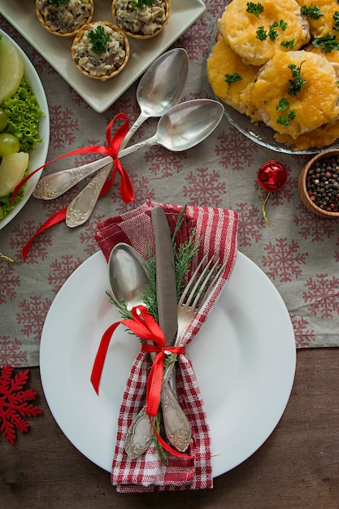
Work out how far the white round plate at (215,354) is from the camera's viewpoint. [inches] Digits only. 29.5
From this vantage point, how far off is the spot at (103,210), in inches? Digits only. 30.1
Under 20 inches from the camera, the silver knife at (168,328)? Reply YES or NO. NO.
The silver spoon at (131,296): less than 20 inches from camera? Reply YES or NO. NO.
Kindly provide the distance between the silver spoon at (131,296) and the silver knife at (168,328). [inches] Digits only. 2.0
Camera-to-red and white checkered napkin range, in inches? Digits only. 28.7
